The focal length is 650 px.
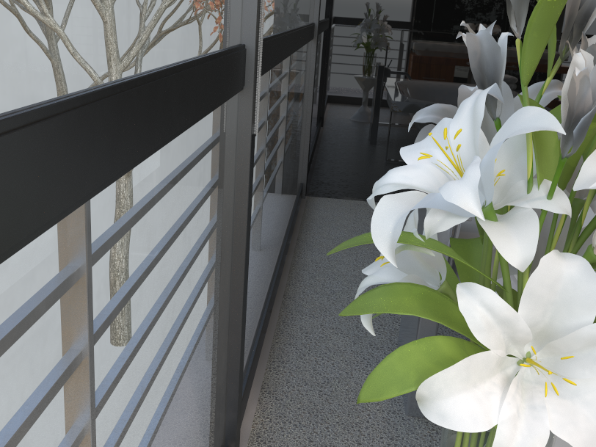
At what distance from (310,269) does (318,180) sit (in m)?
1.23

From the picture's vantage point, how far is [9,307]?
66.7 inches

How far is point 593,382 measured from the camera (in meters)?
0.63

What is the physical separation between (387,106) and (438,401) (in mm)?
3488

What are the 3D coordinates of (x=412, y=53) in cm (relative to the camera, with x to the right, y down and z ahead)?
(69, -102, 387)

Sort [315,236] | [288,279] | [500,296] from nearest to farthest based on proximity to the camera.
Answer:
[500,296] < [288,279] < [315,236]

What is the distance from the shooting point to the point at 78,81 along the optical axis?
1.71 meters

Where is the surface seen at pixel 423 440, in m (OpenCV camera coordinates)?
(0.36, 0.62, 1.89)

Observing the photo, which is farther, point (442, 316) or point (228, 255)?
point (228, 255)

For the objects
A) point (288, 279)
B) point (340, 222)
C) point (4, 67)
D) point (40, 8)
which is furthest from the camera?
point (40, 8)

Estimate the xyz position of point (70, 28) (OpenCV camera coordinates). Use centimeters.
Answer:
(-64, -55, 182)

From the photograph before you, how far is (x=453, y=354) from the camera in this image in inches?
27.0

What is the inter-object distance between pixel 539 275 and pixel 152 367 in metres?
2.12

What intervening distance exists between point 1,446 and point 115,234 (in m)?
1.14

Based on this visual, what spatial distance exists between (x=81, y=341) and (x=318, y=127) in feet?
6.19

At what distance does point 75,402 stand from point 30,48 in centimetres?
173

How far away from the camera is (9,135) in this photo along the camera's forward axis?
1.37 ft

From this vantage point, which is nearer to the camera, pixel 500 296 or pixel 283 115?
pixel 500 296

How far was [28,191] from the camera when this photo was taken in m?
0.45

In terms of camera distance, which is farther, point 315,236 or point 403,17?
point 403,17

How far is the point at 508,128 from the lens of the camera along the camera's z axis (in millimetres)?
633

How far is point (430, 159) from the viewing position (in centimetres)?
72

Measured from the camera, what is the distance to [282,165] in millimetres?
3635
